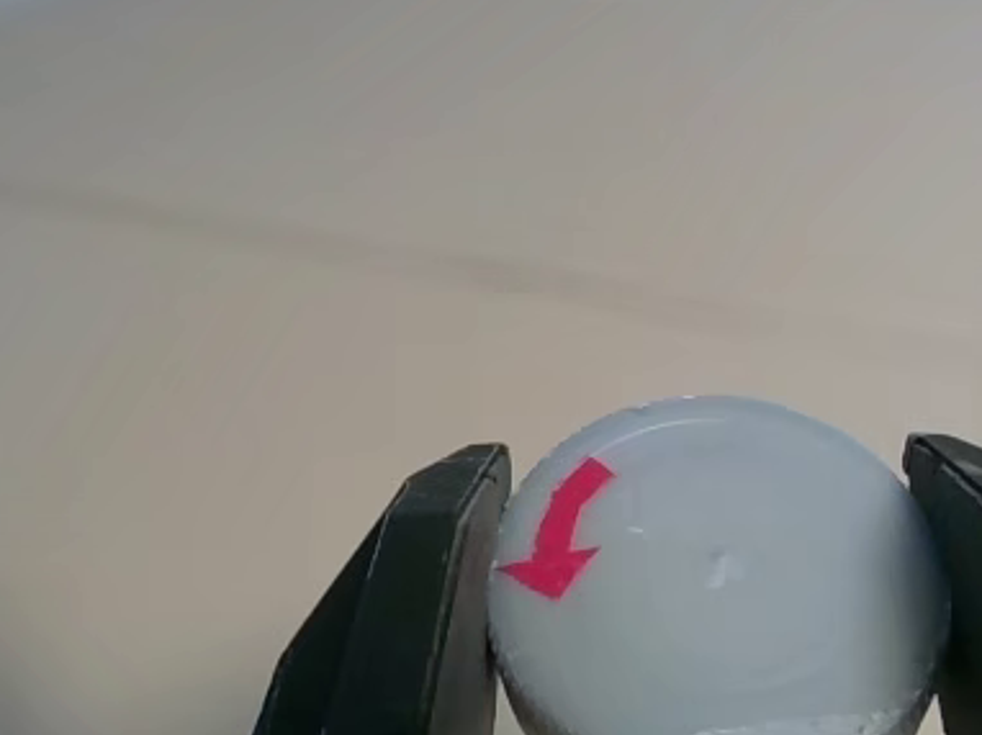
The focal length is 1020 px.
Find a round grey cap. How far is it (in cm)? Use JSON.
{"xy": [721, 605], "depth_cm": 10.1}
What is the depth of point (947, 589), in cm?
10.5
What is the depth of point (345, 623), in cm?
8.9
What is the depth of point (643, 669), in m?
0.096
